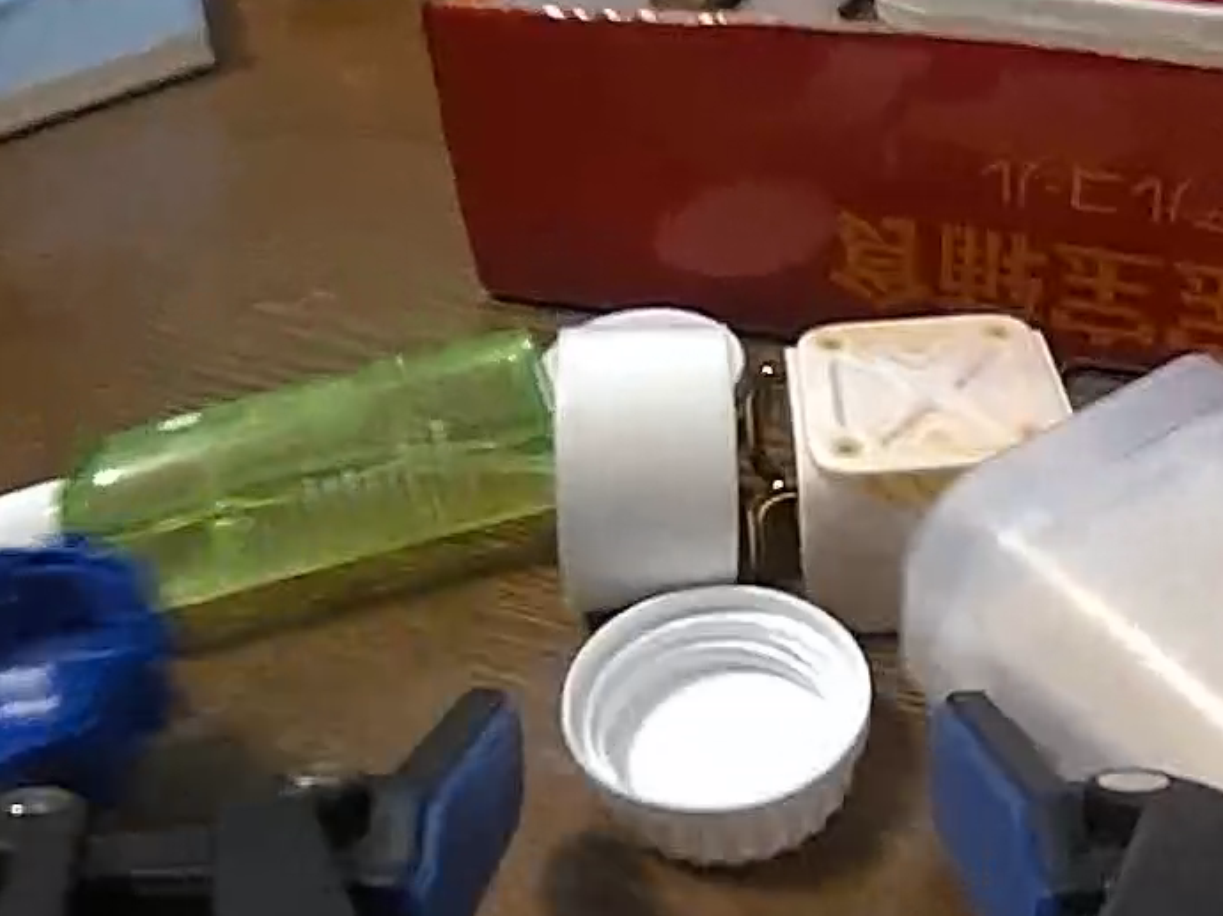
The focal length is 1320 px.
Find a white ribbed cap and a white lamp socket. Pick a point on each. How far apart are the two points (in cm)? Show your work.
White ribbed cap: pixel (718, 716), depth ~ 17.8 cm
White lamp socket: pixel (646, 458), depth ~ 18.4 cm
Offset across the image ~ 3.7 cm
Depth offset = 18.4 - 17.8 = 0.6 cm
Distance = sqrt(offset across the image**2 + depth offset**2) = sqrt(3.7**2 + 0.6**2) = 3.7 cm
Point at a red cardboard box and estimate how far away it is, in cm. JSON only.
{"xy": [1080, 231], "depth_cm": 22.6}
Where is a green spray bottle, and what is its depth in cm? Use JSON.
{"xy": [321, 481], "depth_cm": 20.8}
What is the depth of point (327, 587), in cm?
21.5
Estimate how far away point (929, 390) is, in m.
0.198
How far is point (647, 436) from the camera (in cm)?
18.5
